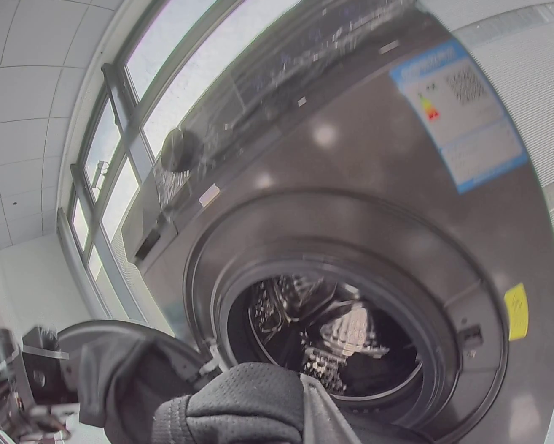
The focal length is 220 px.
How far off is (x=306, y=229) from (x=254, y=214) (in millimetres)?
62

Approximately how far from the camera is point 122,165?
1.720 metres

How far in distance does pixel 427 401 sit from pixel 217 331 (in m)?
0.326

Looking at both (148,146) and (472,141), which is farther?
(148,146)

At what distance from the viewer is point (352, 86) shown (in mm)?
165

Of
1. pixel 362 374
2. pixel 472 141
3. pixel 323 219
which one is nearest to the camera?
pixel 472 141

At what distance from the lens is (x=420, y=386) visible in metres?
0.206

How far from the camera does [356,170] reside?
7.03 inches

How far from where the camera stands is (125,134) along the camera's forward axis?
58.24 inches

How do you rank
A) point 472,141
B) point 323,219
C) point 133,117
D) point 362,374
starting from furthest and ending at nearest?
point 133,117 → point 362,374 → point 323,219 → point 472,141

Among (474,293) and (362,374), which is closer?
(474,293)

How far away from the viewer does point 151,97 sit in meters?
1.390

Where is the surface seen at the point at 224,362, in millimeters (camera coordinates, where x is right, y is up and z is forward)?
(-99, -249, 340)

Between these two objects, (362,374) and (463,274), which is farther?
(362,374)

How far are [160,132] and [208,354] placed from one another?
1561 millimetres

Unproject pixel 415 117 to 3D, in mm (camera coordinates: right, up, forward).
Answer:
(104, 85, 147)

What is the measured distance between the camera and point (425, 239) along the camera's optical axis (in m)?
0.161

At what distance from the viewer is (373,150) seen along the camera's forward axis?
0.168 meters

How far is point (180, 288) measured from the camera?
347 millimetres

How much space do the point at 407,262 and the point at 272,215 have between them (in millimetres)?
142

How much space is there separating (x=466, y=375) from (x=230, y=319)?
320 mm

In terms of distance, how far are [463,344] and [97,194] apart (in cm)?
302.9

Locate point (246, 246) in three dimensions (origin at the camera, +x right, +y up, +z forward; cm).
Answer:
(-3.8, -3.0, 26.4)
